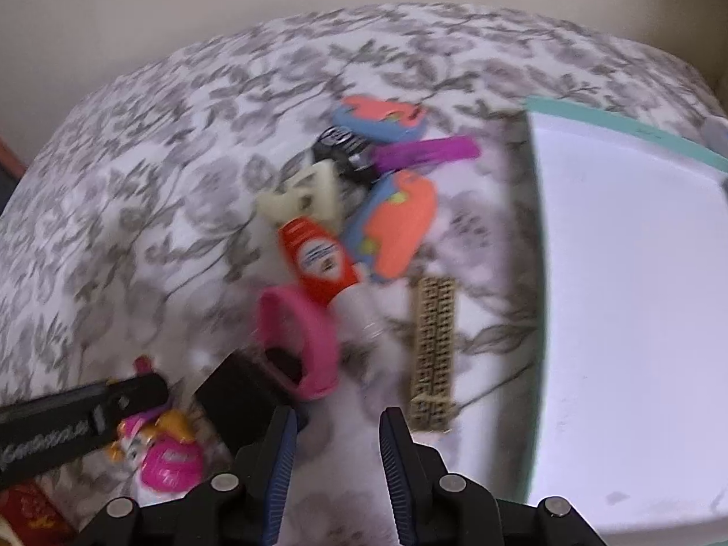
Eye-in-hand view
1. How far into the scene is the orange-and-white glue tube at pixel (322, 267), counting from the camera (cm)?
17 cm
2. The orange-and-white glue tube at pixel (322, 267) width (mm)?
26 mm
